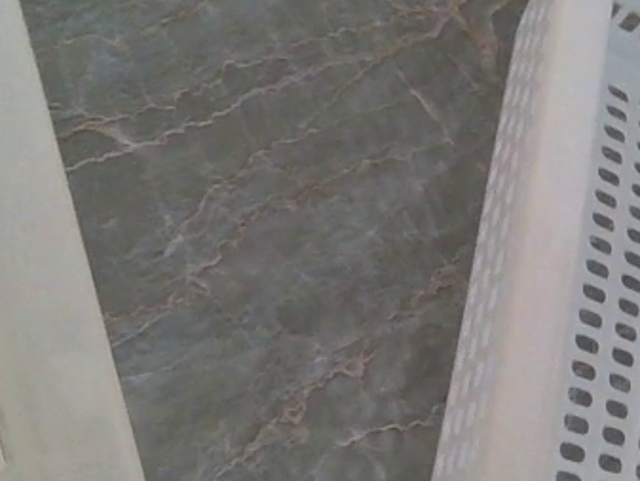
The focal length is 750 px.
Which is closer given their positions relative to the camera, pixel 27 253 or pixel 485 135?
pixel 27 253

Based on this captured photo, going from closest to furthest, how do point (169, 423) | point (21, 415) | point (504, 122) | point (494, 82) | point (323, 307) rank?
1. point (21, 415)
2. point (169, 423)
3. point (323, 307)
4. point (504, 122)
5. point (494, 82)

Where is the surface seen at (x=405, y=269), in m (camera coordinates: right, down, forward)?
(0.028, 0.009, 0.237)

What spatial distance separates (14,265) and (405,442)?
0.143 meters

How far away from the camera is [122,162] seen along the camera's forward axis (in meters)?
0.218

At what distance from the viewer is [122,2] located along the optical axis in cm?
23.5

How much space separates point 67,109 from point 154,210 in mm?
35

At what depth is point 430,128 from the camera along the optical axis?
258 millimetres

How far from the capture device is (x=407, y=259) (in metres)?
0.239

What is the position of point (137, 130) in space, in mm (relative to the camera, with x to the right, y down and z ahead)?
(-50, -30, 222)

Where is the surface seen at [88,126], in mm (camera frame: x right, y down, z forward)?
(-62, -30, 218)

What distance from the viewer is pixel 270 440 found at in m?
0.205

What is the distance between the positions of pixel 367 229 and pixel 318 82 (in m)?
0.051

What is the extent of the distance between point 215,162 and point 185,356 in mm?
58

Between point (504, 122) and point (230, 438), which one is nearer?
point (230, 438)

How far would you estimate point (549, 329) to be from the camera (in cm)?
13.2

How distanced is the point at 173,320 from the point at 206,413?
0.087ft

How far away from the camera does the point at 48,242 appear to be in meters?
0.105

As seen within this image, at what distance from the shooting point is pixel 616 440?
234mm

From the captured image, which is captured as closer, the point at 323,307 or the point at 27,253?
the point at 27,253

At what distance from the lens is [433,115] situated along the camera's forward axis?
0.260m

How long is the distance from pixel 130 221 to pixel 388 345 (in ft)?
0.268

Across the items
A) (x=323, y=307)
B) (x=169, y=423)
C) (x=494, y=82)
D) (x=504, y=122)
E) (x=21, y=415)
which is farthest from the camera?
(x=494, y=82)
